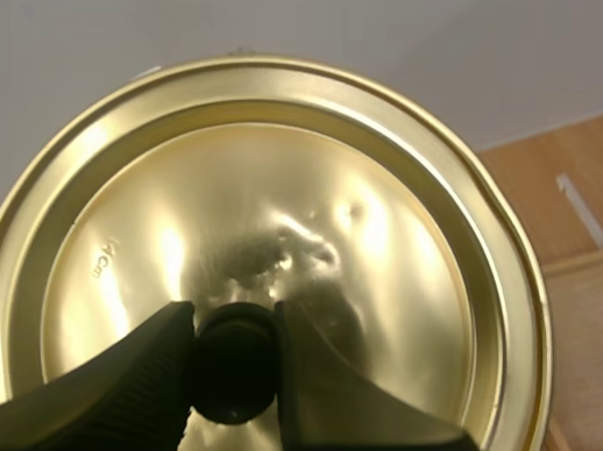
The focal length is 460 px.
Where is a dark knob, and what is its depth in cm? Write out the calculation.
Position in the image: (233, 370)
Endpoints: (232, 303), (232, 424)
Apparent size = 424 - 303 = 121 px
Physical size ≈ 3.1 cm
Depth = focal length · physical size / apparent size = 460 · 3.1 / 121 = 11.8 cm
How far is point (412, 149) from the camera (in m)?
0.131
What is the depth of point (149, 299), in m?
0.141
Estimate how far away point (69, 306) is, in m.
0.145
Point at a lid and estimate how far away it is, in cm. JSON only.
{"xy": [310, 194], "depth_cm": 14.1}
